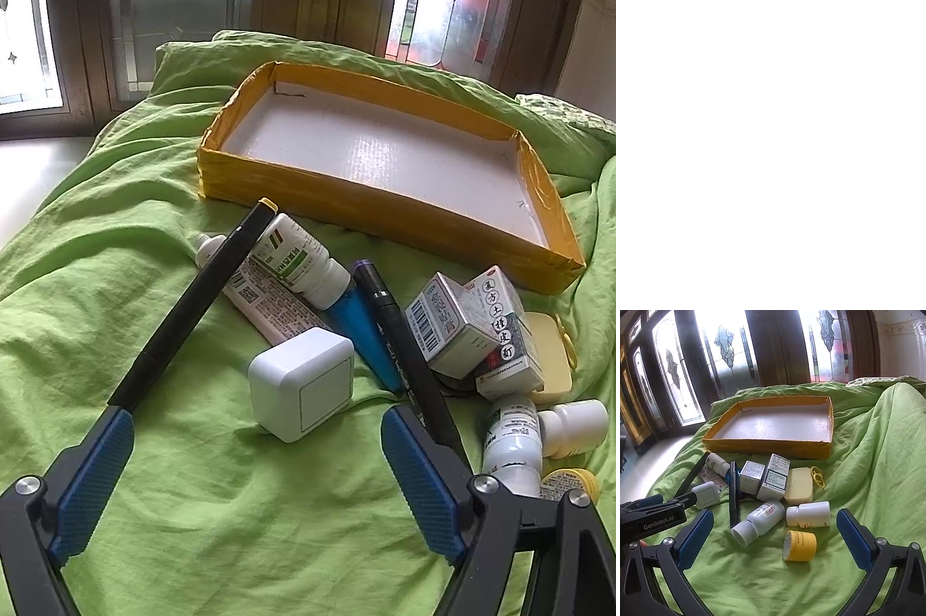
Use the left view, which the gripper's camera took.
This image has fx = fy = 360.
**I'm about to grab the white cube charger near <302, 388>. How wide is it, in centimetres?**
5.5 centimetres

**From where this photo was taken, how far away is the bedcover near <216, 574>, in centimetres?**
11.9 centimetres

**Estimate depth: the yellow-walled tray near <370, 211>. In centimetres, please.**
22.6 centimetres

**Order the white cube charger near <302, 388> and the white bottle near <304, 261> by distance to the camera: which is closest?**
the white cube charger

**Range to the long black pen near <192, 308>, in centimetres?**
17.8 centimetres

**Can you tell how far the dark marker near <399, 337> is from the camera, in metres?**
0.178 metres

